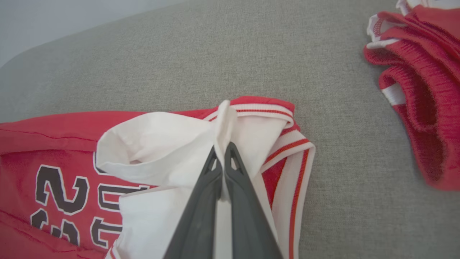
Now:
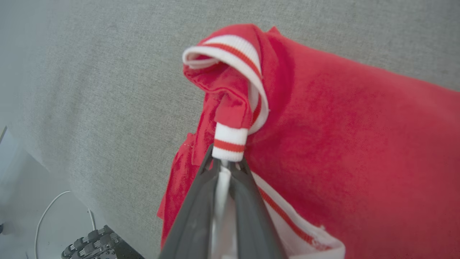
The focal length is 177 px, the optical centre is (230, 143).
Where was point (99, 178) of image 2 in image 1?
out of view
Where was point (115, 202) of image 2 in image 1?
out of view
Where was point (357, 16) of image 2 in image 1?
[126, 105]
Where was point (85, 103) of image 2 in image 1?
out of view
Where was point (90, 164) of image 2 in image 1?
out of view
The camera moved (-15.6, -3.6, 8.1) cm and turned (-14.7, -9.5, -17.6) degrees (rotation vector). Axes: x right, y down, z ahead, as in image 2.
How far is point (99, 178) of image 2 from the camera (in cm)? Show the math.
Match in image 1: out of view, so can't triangulate
Depth ≈ 19.2 cm
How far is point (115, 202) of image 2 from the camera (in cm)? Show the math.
Match in image 1: out of view, so can't triangulate
Depth ≈ 18.3 cm
